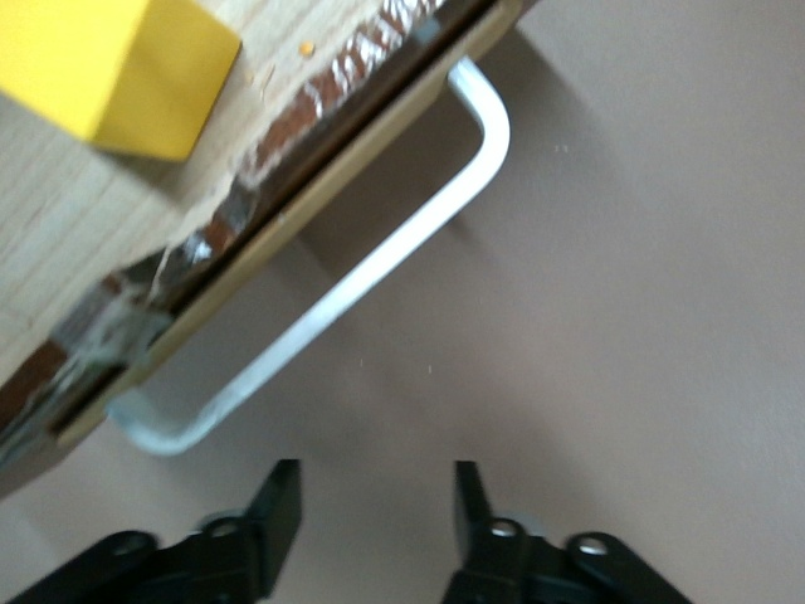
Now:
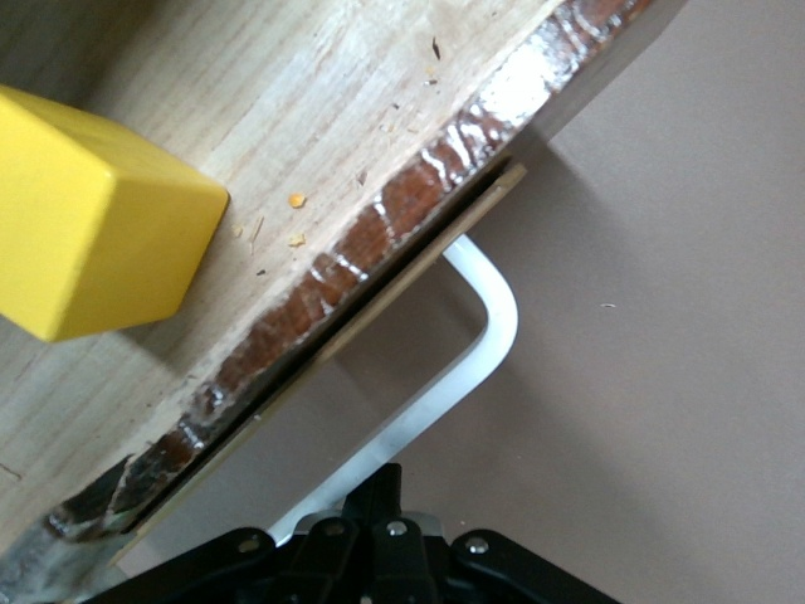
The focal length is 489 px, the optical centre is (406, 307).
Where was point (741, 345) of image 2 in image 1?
[680, 175]
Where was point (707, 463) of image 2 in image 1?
[650, 289]
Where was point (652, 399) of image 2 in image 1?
[601, 232]
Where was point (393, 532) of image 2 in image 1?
on the gripper
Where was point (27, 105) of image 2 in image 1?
out of view
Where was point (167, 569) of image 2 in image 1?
on the gripper
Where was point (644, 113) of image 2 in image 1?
out of view
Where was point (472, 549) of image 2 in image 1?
on the gripper
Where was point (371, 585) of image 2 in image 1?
on the gripper
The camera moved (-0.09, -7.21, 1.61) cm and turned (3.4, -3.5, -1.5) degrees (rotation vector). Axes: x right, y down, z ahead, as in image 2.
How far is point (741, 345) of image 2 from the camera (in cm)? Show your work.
In image 1: (680, 175)
Lens distortion: small
Corrected for the turn = (680, 175) rotated by (-3.4, 3.5, 1.5) degrees = (720, 209)
Disparity in y = 209 − 345 = -136 px
Pixels from centre = 209 − 307 = -98 px
Depth = (focal length × move down − pixels from centre × move ahead) / disparity = (489 × (-7.21) − (-98) × 1.61) / (-136) = (-3525.69 − (-157.78)) / (-136) = -3367.91 / (-136) = 24.8 cm
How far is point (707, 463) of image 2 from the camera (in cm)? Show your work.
In image 1: (650, 289)
Lens distortion: small
Corrected for the turn = (650, 289) rotated by (-3.4, 3.5, 1.5) degrees = (689, 325)
Disparity in y = 325 − 463 = -138 px
Pixels from centre = 325 − 307 = 18 px
Depth = (focal length × move down − pixels from centre × move ahead) / disparity = (489 × (-7.21) − 18 × 1.61) / (-138) = (-3525.69 − 28.98) / (-138) = -3554.67 / (-138) = 25.8 cm
